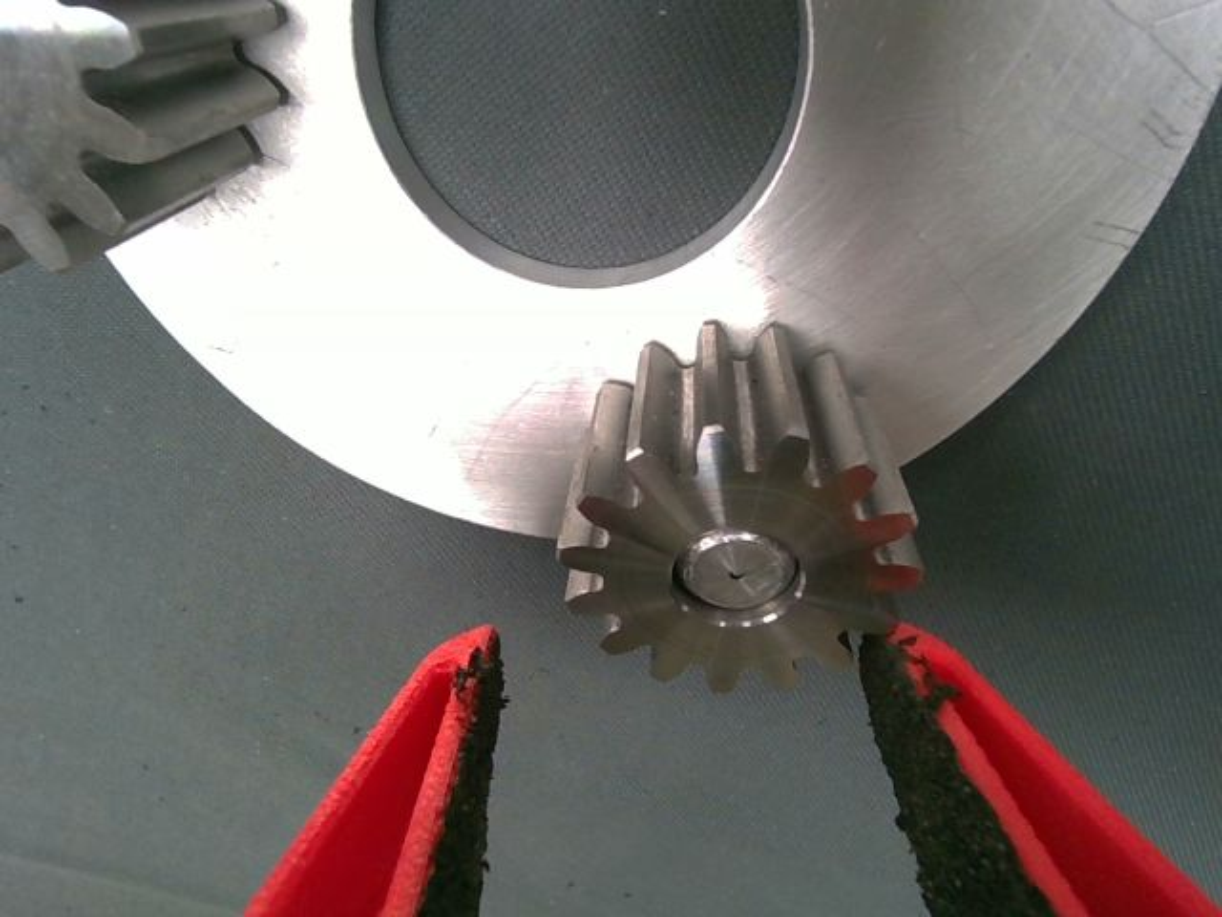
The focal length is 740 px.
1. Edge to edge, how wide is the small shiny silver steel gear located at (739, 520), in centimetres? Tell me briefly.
The small shiny silver steel gear located at (739, 520): about 3.9 cm.
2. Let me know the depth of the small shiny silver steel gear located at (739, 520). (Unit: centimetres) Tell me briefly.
The depth is 8.0 cm.
